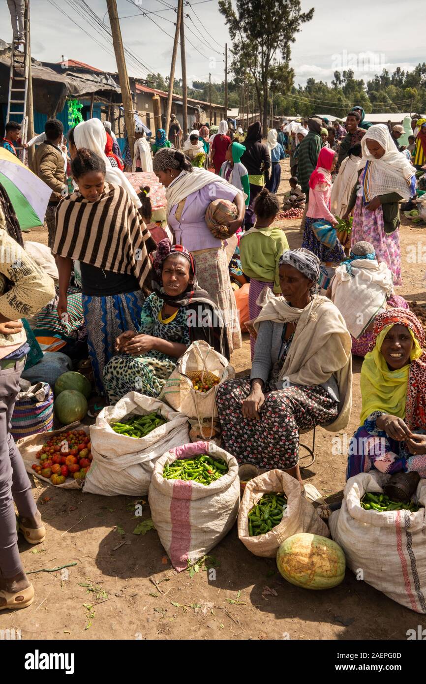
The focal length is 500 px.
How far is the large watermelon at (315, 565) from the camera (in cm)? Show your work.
Edge pixels: (276, 560), (345, 560)
True size ≈ 34.6 cm
Size in the image = 345 - 276 = 69 px
Distance = focal length · true size / size in the image = 500 · 34.6 / 69 = 250.7 cm
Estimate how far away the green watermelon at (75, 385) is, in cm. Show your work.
Edge pixels: (54, 385), (91, 386)
True size ≈ 30.9 cm
Size in the image = √((91 - 54)² + (386 - 385)²) = 37 px
Distance = focal length · true size / size in the image = 500 · 30.9 / 37 = 417.6 cm
